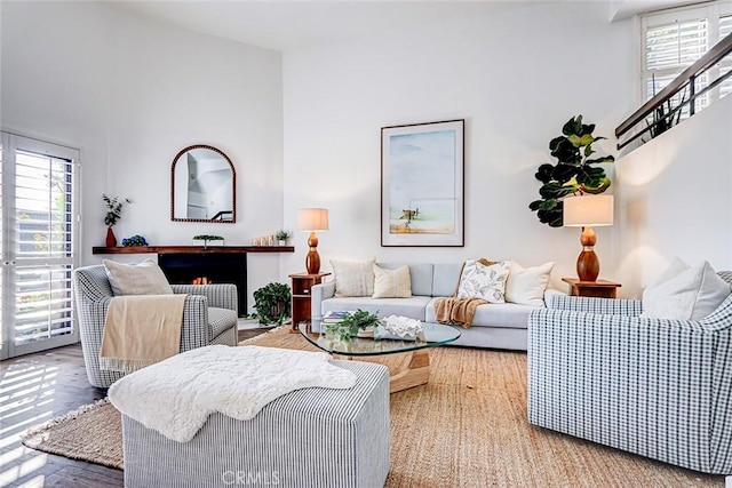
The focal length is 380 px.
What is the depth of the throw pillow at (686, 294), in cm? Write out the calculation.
Edges: (644, 290), (731, 290)
Physical span ≈ 39.4 cm
Span in pixels = 731 − 644 = 87 px
Depth = focal length × physical span ÷ span in pixels = 380 × 39.4 ÷ 87 = 172.1 cm
